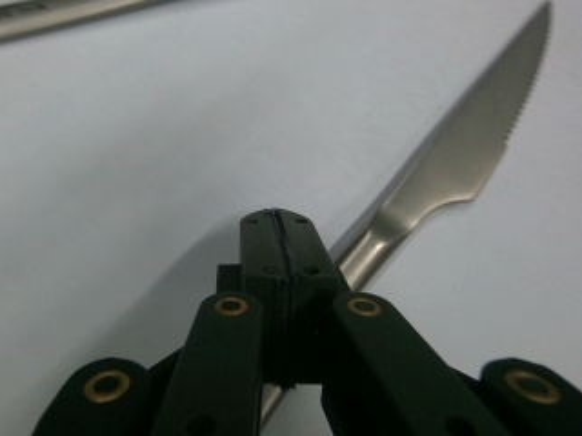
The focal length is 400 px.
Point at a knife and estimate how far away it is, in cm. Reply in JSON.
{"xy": [442, 177], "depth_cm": 12.3}
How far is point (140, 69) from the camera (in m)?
0.127
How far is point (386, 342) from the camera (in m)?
0.061
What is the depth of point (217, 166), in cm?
11.9
